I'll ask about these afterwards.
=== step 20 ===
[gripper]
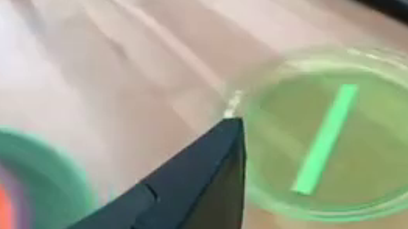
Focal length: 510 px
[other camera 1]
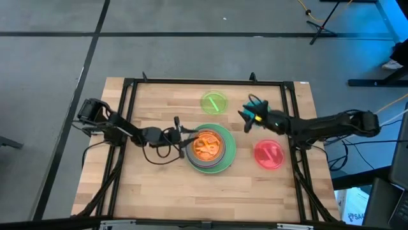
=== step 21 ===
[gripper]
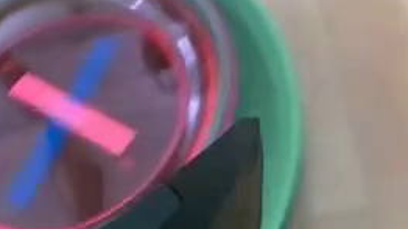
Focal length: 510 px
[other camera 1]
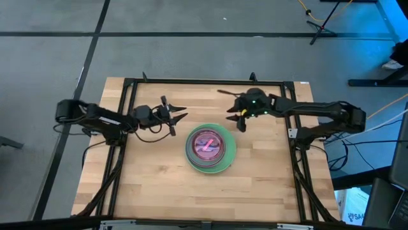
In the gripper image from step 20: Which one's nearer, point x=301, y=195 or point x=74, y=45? That would be point x=301, y=195.
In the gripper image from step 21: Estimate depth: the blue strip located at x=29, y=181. It's about 24.5 cm away.
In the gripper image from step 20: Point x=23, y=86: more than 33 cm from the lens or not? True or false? True
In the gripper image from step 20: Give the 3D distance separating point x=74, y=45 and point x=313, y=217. approx 27.4 cm
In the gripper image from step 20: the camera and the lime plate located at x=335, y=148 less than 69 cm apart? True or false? True
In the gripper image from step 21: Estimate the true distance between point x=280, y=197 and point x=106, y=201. They're about 7.6 cm apart.
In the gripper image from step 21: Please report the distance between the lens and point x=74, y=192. That's 23.7 cm.
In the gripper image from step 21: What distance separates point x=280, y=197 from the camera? That's 21.2 cm.
